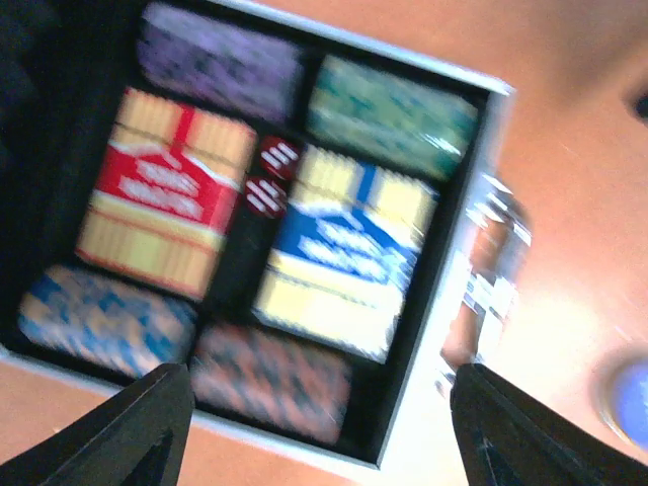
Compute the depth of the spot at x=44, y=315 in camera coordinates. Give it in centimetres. 17.9 cm
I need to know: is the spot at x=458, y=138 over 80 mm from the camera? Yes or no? yes
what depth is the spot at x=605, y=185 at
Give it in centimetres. 22.3 cm
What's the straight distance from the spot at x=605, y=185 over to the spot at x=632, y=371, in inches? 4.1 in
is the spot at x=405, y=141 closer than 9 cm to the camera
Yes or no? no
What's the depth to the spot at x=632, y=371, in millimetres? 215 mm
